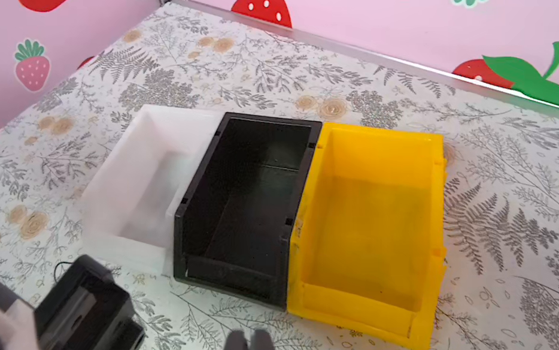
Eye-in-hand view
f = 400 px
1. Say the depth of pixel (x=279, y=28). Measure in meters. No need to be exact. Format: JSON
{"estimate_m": 0.73}
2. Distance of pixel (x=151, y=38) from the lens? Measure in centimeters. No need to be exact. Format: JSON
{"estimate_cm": 76}
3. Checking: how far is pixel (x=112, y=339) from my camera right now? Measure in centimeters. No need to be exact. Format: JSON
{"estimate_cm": 18}
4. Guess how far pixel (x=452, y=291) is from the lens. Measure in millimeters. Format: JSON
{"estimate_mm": 403}
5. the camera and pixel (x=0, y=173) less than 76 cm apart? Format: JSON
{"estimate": true}
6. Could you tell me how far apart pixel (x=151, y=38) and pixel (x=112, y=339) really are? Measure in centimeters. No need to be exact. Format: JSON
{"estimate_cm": 69}
